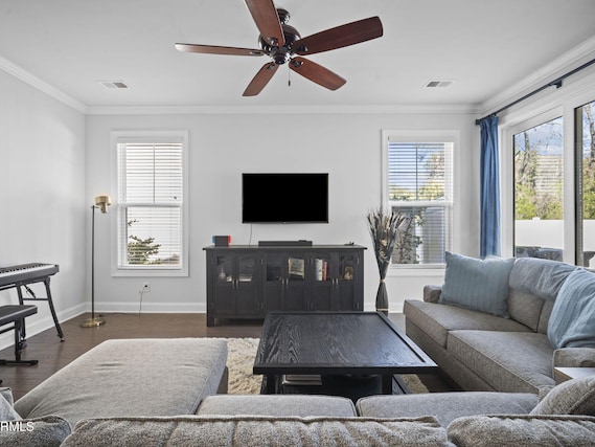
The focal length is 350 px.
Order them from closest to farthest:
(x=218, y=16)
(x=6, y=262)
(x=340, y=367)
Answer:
(x=340, y=367)
(x=218, y=16)
(x=6, y=262)

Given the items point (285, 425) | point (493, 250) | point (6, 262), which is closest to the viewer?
point (285, 425)

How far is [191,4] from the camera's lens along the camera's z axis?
2.39 metres

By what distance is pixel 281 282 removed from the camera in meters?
4.06

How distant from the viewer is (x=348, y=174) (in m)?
4.62

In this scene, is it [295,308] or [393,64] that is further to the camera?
[295,308]

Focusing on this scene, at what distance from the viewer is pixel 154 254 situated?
4568 mm

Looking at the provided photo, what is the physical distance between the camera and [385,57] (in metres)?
3.22

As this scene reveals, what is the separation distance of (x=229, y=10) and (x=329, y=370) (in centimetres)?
243

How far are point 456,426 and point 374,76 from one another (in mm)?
3595

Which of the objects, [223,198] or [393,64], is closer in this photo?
[393,64]

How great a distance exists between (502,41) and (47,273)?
452cm

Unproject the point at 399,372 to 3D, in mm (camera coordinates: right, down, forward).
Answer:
(508, 739, 1756)

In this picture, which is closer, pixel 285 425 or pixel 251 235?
pixel 285 425

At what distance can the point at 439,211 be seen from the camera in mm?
4706

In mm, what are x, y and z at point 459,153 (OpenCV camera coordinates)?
(2124, -921, 4668)

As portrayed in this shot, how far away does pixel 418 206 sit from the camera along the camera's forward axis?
15.3ft

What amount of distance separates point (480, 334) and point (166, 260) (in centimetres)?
370

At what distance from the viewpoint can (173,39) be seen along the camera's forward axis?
2.84 meters

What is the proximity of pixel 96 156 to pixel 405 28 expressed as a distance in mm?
3954

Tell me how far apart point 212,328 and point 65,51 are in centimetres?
303

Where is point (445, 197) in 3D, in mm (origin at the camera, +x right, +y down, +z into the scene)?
(1962, -346, 4701)

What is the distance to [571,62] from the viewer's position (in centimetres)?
324
